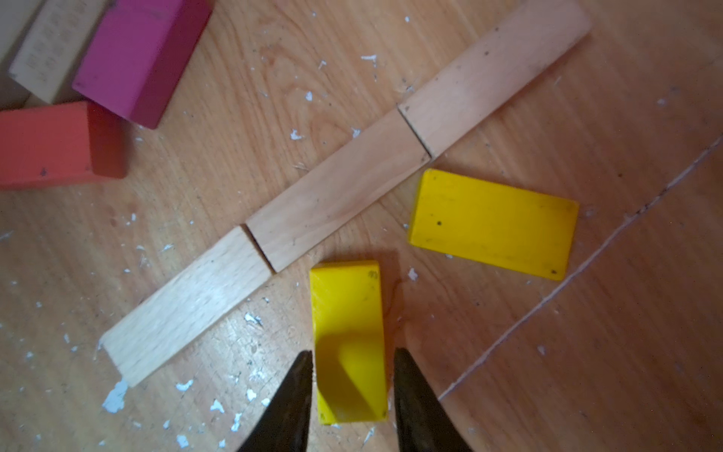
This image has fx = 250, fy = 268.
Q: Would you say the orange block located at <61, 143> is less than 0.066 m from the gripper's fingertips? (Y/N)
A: N
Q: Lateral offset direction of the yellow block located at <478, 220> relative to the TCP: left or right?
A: right
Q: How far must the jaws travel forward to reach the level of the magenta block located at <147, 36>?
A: 6.7 cm
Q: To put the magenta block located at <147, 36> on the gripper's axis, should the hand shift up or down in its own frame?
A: up
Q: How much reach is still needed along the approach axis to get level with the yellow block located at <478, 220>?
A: 2.6 cm
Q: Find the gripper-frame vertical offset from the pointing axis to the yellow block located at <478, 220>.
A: up: 4.4 cm
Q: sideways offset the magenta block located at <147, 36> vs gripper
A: left: 9.1 cm
